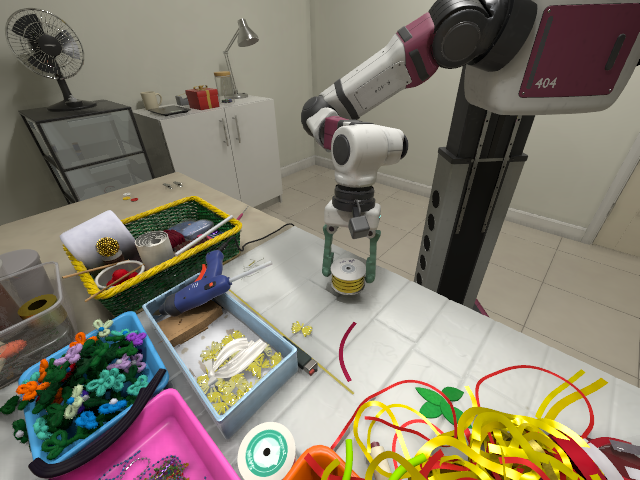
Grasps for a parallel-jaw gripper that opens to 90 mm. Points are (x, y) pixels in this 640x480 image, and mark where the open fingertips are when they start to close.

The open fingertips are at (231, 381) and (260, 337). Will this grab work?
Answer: No

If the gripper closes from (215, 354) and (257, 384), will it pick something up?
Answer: Yes

